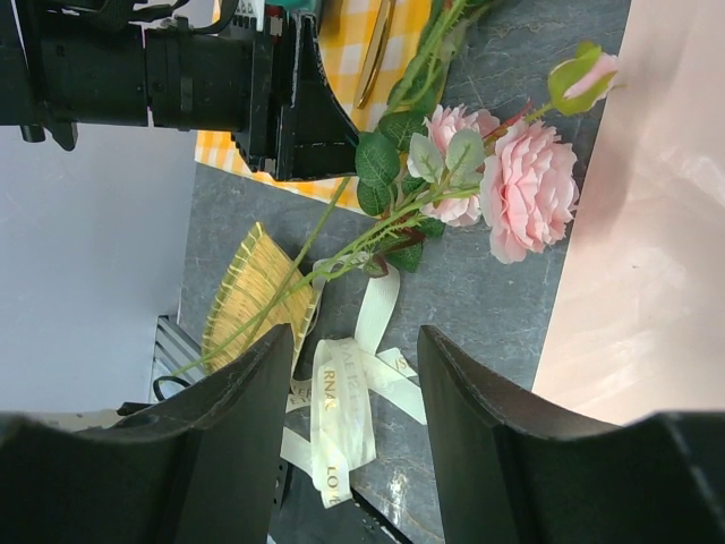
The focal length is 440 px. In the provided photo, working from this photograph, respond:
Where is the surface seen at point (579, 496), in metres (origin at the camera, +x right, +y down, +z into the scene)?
(0.024, 0.024, 0.048)

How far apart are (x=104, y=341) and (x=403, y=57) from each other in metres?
0.624

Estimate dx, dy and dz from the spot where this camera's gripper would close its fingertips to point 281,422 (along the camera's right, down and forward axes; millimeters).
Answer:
(-20, 21, -24)

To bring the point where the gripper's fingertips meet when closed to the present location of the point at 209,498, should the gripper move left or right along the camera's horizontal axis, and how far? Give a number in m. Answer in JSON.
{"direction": "left", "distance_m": 0.021}

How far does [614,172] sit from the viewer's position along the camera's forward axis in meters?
0.244

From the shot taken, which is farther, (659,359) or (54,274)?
(54,274)

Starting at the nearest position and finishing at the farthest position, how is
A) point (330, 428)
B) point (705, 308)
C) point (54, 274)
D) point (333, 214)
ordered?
point (705, 308)
point (330, 428)
point (333, 214)
point (54, 274)

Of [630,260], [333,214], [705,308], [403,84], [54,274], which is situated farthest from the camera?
[54,274]

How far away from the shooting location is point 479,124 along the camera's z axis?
262mm

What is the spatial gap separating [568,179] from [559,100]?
37 millimetres

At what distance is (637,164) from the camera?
0.236 metres

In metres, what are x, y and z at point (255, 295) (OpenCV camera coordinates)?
(-0.115, 0.024, 0.486)

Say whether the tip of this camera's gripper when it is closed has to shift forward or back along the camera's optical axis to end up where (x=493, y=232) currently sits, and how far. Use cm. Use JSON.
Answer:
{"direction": "forward", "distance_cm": 7.4}

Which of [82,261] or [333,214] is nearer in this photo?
[333,214]

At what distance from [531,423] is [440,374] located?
0.128 ft

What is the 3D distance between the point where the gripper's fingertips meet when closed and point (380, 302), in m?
0.209

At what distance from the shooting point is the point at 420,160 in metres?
0.258

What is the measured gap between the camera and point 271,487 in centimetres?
11.2

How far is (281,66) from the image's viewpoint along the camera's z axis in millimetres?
260

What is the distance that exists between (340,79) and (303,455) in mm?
359

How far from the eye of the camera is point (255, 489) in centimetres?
9.6

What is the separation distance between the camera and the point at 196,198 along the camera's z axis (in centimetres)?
64.1

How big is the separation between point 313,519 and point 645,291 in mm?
358

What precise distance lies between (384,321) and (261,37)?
0.716ft

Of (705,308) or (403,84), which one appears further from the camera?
(403,84)

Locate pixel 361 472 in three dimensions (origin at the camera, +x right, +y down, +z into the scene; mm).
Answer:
(1, 173, 385)

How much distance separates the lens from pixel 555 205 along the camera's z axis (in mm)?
212
